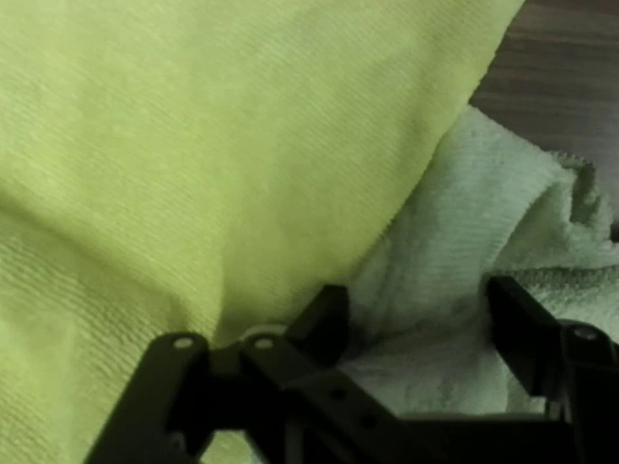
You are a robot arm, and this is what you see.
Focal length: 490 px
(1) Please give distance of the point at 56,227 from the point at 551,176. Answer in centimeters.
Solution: Somewhere around 15.1 centimeters.
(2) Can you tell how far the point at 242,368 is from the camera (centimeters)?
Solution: Roughly 11.1 centimeters.
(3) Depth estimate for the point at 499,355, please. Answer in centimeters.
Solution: The point at 499,355 sits about 15.3 centimeters away.
